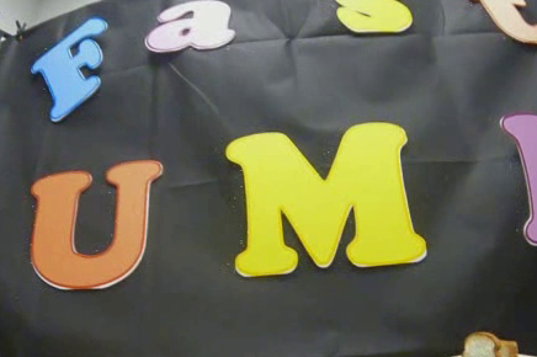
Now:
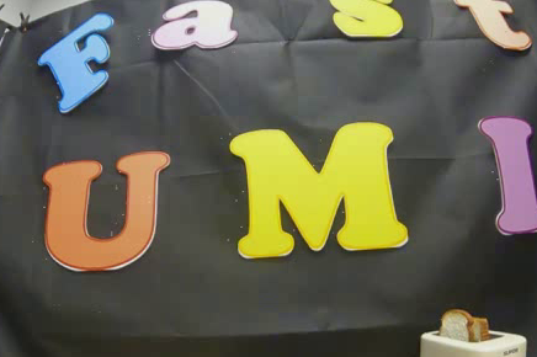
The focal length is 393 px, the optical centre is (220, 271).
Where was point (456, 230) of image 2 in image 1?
[479, 242]
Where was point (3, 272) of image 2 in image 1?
out of view
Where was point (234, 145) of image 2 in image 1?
[231, 151]
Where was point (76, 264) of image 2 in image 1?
[63, 281]
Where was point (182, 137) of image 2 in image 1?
[177, 144]
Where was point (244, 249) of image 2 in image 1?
[242, 266]
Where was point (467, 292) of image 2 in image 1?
[493, 311]
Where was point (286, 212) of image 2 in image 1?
[289, 224]
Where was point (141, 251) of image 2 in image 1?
[130, 268]
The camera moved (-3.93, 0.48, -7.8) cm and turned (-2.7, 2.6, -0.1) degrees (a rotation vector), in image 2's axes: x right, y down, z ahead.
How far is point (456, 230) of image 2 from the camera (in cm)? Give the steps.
Match in image 1: (479, 242)
Lens distortion: too large to triangulate
Depth ≈ 68.7 cm
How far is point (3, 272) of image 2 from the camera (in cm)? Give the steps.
Match in image 1: out of view, so can't triangulate
Depth ≈ 82.0 cm
